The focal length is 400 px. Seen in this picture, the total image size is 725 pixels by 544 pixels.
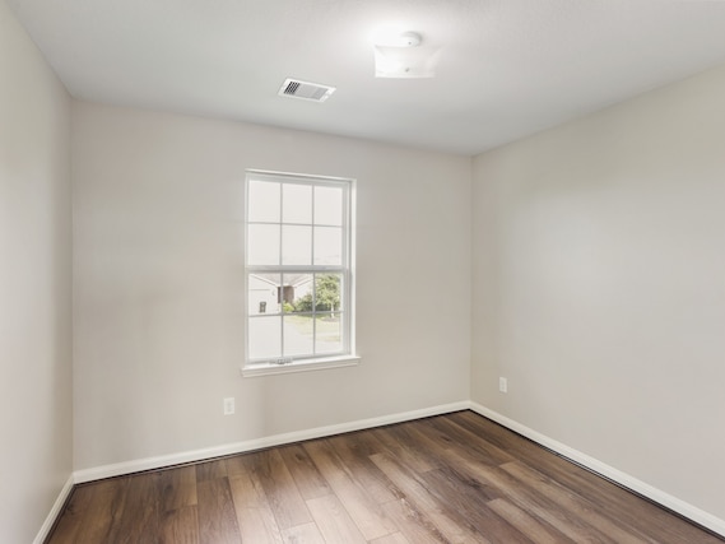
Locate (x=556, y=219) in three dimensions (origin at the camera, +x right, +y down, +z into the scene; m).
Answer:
(1.46, -0.39, 2.96)

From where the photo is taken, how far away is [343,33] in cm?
183

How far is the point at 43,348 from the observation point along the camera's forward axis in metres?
2.08

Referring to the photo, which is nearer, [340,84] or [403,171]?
[340,84]

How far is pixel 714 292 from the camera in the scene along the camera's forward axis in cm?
203

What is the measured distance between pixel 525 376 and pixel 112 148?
3425 mm

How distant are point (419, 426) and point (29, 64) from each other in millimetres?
3440

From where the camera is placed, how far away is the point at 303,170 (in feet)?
10.4

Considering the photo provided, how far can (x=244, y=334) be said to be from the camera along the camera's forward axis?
9.81 ft

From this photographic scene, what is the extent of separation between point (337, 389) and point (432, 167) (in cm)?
214

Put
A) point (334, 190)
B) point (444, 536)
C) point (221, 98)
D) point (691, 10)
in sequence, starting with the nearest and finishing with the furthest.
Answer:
point (691, 10) → point (444, 536) → point (221, 98) → point (334, 190)

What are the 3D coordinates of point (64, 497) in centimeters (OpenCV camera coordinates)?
(-170, 129, 236)

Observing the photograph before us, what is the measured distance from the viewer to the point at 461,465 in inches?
109

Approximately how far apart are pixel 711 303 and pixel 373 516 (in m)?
2.15

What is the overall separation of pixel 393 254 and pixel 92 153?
2.26 metres

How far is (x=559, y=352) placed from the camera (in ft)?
9.60

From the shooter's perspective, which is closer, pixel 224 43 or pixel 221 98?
pixel 224 43

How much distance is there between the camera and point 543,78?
220 cm

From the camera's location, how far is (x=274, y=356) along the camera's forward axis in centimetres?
315

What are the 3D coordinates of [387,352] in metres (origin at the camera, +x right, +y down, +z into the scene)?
(0.23, 0.70, 3.50)

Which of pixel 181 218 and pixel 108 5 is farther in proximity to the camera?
pixel 181 218

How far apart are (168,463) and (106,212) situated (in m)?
1.72

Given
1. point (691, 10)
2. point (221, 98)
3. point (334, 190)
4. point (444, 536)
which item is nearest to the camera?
point (691, 10)
